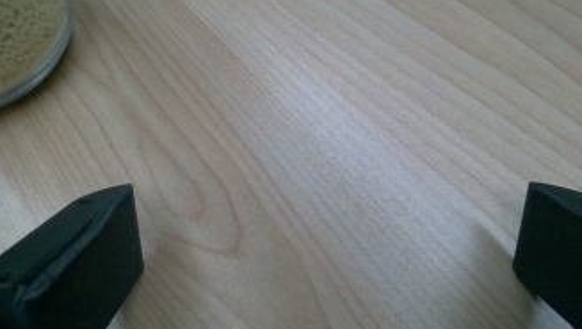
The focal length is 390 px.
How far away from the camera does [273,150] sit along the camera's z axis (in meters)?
0.12

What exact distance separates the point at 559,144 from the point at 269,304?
0.11 metres

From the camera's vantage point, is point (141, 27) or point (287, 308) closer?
point (287, 308)

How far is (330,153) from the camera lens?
0.12 metres

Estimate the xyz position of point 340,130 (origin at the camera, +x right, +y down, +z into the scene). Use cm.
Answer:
(1.6, -1.1, 12.9)

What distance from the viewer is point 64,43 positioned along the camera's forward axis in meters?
0.14

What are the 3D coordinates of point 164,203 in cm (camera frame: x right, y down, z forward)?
(-3.8, 1.2, 11.7)

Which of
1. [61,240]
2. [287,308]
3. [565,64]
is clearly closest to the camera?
[61,240]

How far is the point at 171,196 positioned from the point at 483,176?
0.319ft

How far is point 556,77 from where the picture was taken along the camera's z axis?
0.14 metres

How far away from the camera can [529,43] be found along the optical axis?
5.84 inches

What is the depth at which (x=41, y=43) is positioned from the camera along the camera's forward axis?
0.13 meters

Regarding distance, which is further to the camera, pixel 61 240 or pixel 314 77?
pixel 314 77

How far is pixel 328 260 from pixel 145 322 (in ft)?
0.17

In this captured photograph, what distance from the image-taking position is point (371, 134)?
128 mm

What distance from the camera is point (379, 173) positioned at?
0.12m

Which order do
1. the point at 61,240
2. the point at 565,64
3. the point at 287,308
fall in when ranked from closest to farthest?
the point at 61,240 → the point at 287,308 → the point at 565,64

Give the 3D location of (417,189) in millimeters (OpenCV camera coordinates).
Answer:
(39, 8, 120)

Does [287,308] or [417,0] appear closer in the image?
[287,308]

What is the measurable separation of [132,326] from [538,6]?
188mm

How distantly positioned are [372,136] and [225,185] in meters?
0.05

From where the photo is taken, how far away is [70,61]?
14.2cm

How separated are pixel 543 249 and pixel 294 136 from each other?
0.246ft
